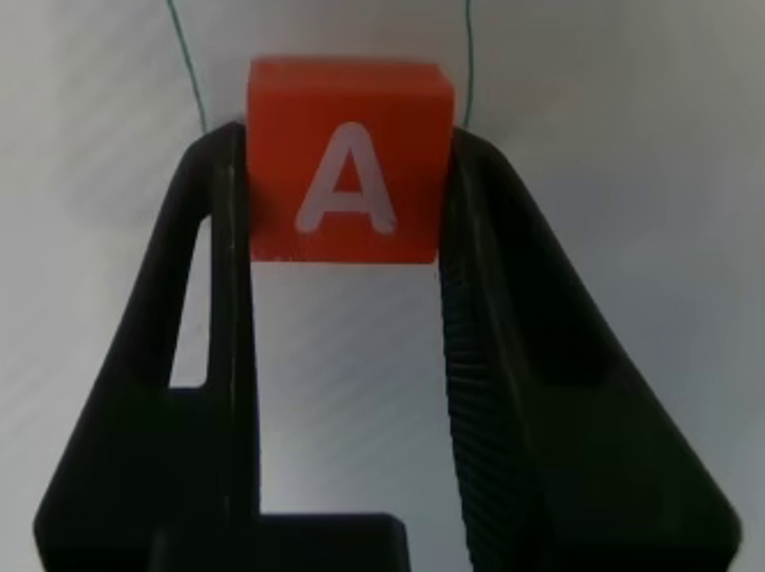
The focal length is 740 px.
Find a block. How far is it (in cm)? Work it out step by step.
Pixel: (350, 116)
Edges: (347, 259), (351, 57)
Size in the image = √((351 - 347)² + (259 - 57)²) = 202 px
Physical size ≈ 3.2 cm
Depth = focal length × physical size / size in the image = 740 × 3.2 / 202 = 11.7 cm
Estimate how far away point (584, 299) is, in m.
0.087
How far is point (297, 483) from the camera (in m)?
0.155
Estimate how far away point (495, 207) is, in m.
0.103
